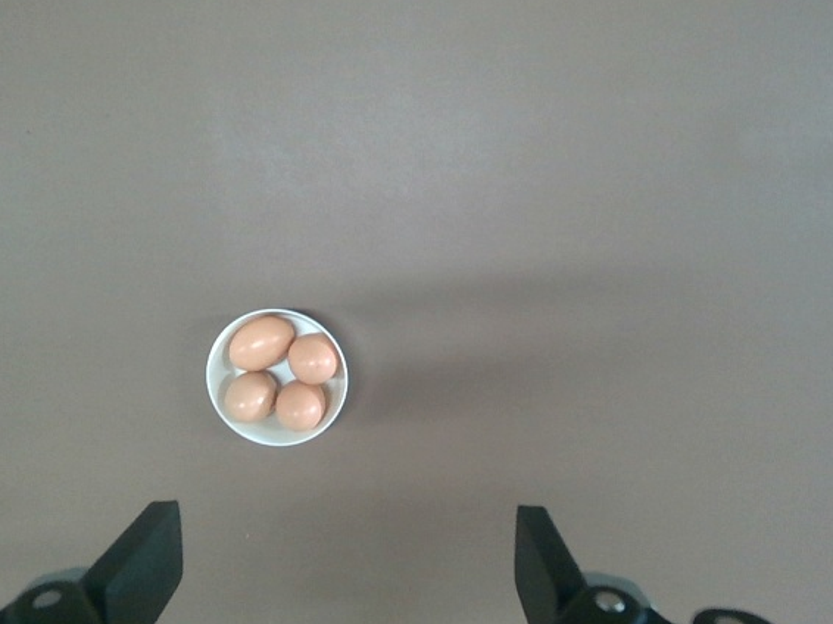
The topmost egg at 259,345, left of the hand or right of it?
To line up with the topmost egg at 259,345, the gripper must shift left.
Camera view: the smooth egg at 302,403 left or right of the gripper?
Relative to the end effector, the smooth egg at 302,403 falls on the left.
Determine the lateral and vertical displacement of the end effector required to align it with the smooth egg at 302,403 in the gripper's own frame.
Aligning the claw with the smooth egg at 302,403 in the end effector's frame takes 6.2 cm left and 5.4 cm down.
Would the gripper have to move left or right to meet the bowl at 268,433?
Horizontally, the bowl is offset from the gripper to the left.
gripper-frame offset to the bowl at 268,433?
The hand-frame displacement from the fingertips to the bowl at 268,433 is 9.3 cm left, 8.3 cm down and 32.0 cm forward.
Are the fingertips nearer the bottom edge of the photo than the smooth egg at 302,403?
Yes.
